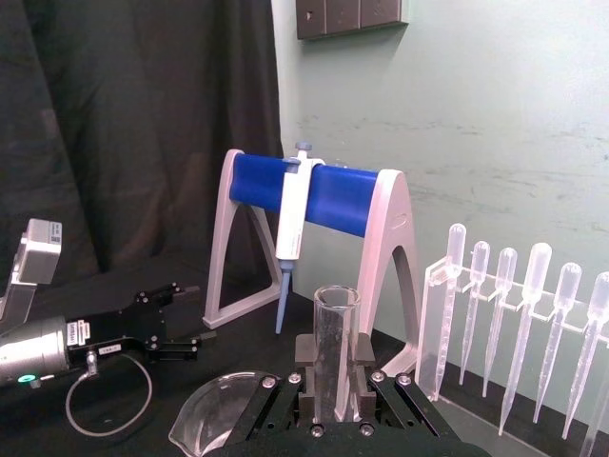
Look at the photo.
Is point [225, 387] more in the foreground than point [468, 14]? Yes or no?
Yes
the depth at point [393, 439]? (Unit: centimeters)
The distance from the camera to point [393, 439] is 10 centimeters.
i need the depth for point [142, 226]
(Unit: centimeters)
The z-distance from the camera to point [142, 226] is 85 centimeters.
